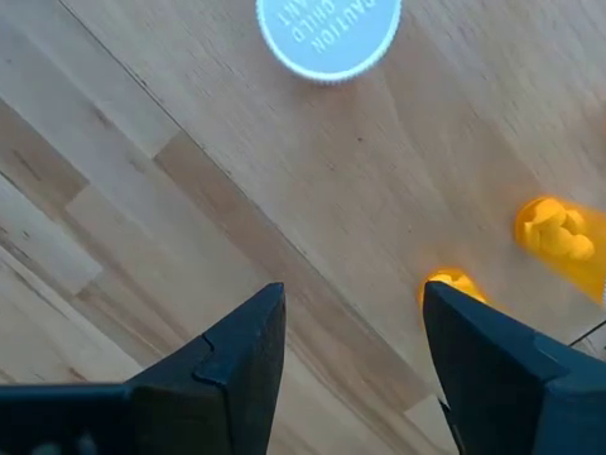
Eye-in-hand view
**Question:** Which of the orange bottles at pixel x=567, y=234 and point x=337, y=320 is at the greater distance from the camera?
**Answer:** Point x=337, y=320.

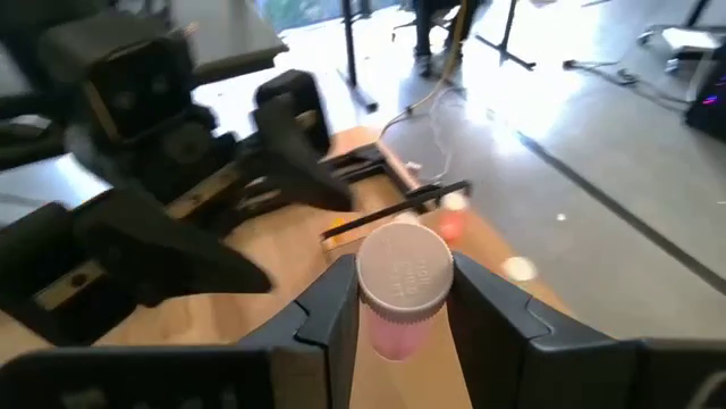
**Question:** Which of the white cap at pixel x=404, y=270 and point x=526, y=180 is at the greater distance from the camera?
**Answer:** Point x=526, y=180.

